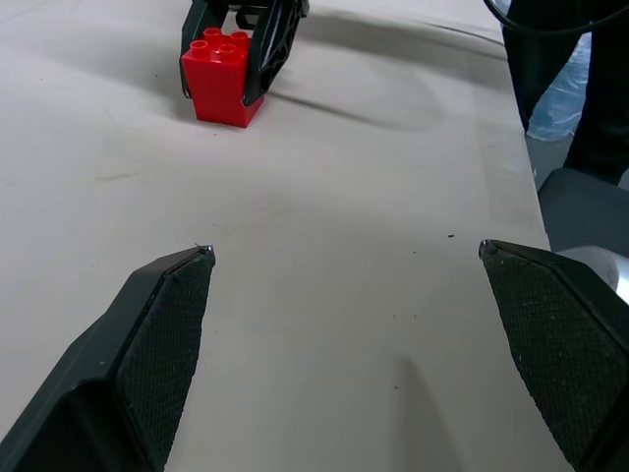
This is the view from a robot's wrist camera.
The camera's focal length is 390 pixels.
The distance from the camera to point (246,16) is 9.4 in.
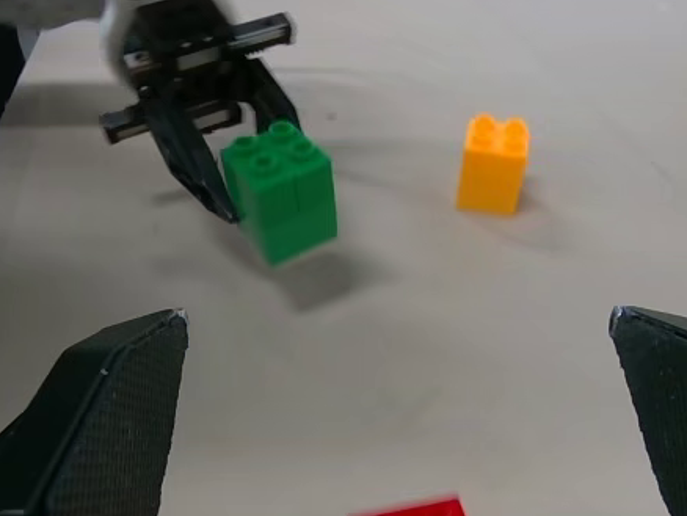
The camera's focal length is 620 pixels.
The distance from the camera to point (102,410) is 2.7 in.
